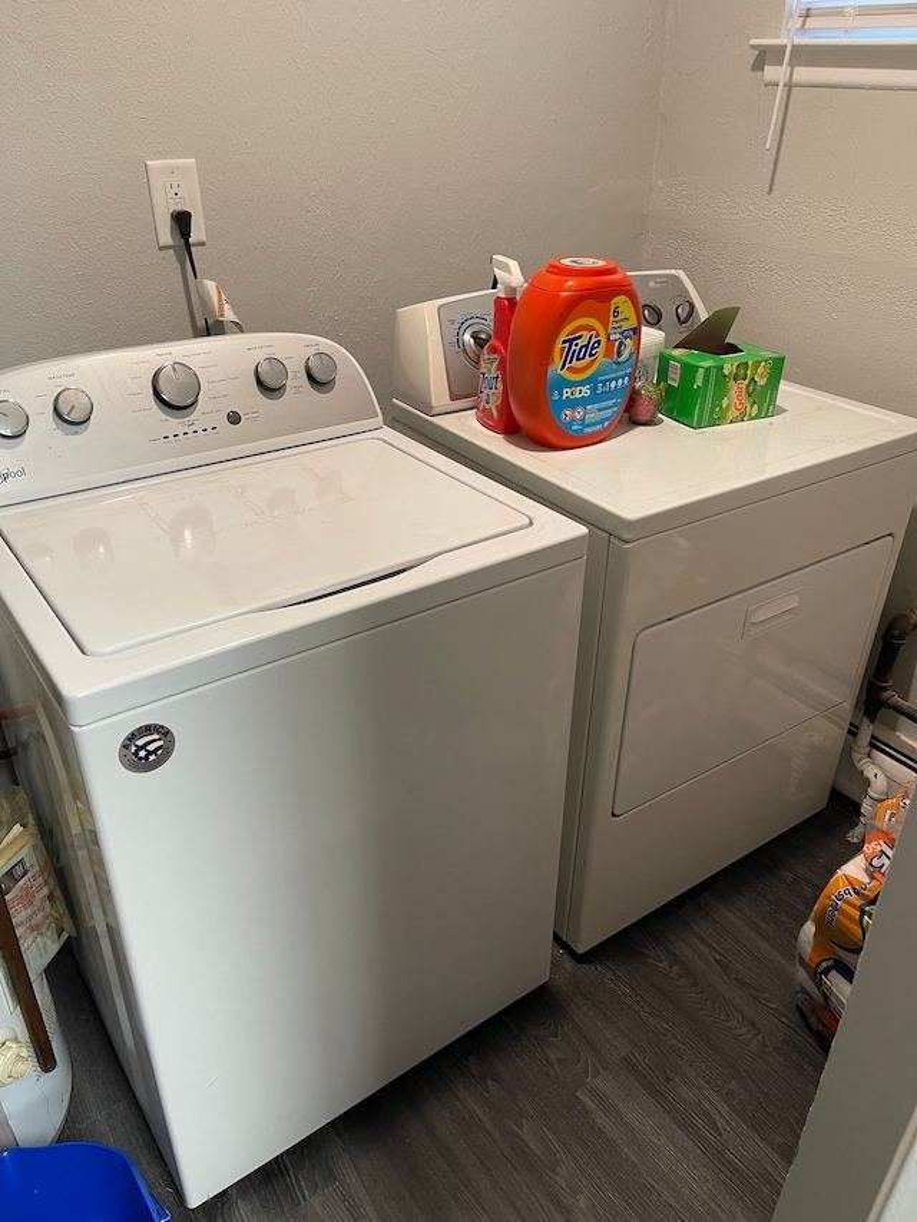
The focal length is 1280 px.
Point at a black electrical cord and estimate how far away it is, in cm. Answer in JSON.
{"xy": [185, 237], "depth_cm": 173.8}
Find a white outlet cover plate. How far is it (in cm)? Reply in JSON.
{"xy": [165, 207], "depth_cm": 171.6}
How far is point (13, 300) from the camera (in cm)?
166.1
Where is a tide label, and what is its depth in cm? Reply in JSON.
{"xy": [593, 366], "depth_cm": 166.9}
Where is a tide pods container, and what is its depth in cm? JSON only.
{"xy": [573, 351], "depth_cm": 164.0}
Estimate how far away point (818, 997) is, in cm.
175.7
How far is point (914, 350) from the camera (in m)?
1.871
